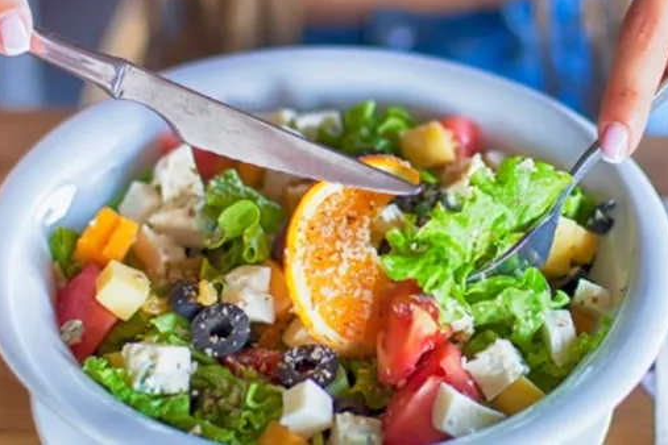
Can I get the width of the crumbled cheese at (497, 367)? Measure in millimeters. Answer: 16 millimeters
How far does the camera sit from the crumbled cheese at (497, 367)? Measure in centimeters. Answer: 58.0 centimeters
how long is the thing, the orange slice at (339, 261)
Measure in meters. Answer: 0.062 meters
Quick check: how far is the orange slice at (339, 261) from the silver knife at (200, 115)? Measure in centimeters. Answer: 6.5 centimeters
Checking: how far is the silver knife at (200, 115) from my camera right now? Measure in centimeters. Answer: 59.1 centimeters
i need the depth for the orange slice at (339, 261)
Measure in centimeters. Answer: 60.3 centimeters
